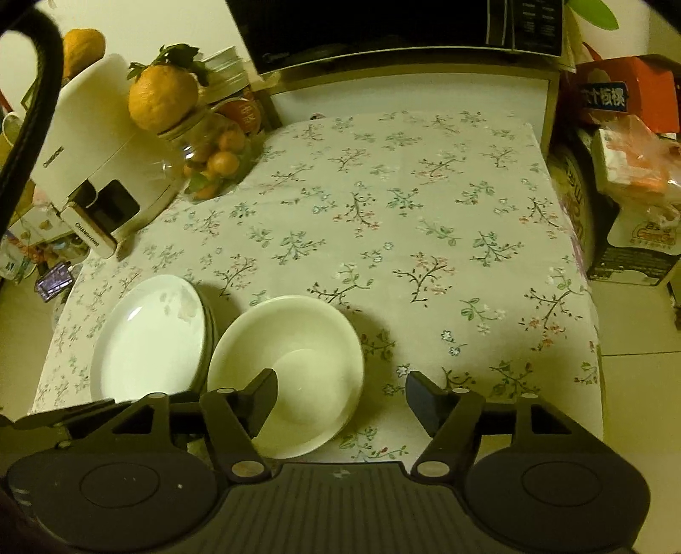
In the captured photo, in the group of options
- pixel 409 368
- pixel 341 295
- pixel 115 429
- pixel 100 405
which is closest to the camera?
pixel 115 429

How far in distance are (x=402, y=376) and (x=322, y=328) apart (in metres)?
0.08

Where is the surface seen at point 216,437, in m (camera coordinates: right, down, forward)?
(-0.030, 0.032, 0.065)

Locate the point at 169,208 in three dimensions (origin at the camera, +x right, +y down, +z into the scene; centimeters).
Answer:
(-28.9, -15.3, 45.3)

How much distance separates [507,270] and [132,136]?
532mm

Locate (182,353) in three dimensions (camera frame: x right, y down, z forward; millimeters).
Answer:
(-156, 52, 276)

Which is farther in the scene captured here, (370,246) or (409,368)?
(370,246)

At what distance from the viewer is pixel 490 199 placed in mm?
310

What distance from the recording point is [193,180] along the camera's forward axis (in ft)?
1.32

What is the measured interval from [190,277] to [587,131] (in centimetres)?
81.0

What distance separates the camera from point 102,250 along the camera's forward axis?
38.4cm

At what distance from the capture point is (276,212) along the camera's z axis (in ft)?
1.22

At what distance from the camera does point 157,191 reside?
42.9 centimetres

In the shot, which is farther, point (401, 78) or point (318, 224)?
point (401, 78)

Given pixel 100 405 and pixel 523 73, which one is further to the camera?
pixel 523 73

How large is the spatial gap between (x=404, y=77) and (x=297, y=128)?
19.5 cm

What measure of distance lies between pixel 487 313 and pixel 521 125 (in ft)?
1.06

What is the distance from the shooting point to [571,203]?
1.849 ft

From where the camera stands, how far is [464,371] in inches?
9.08

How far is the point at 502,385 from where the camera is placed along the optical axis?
21.6 centimetres

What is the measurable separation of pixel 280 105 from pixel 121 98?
28.0cm

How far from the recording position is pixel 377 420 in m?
0.23

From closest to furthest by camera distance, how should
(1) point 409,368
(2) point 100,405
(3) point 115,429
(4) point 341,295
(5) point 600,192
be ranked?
1. (3) point 115,429
2. (2) point 100,405
3. (1) point 409,368
4. (4) point 341,295
5. (5) point 600,192
